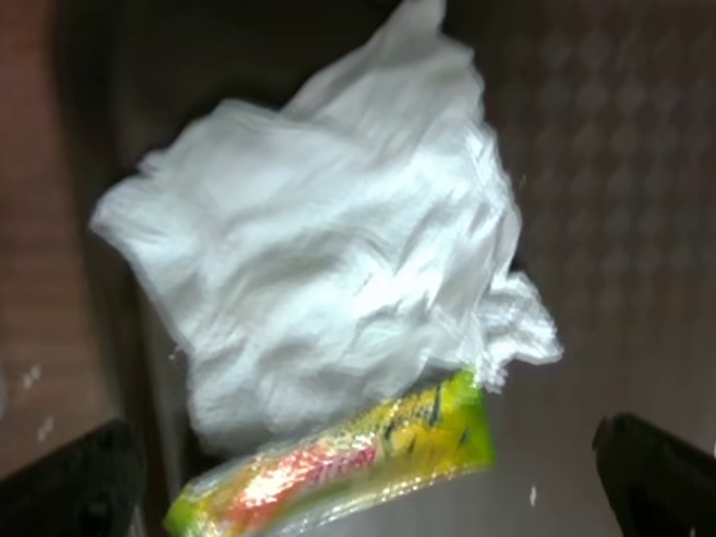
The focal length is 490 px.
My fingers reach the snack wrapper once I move 2.0 cm to the right, 7.9 cm down and 7.6 cm forward.
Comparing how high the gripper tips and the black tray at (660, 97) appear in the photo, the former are lower.
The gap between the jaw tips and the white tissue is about 9.4 cm.
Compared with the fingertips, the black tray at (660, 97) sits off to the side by 12.4 cm to the right.
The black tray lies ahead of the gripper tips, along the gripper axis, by 14.4 cm.
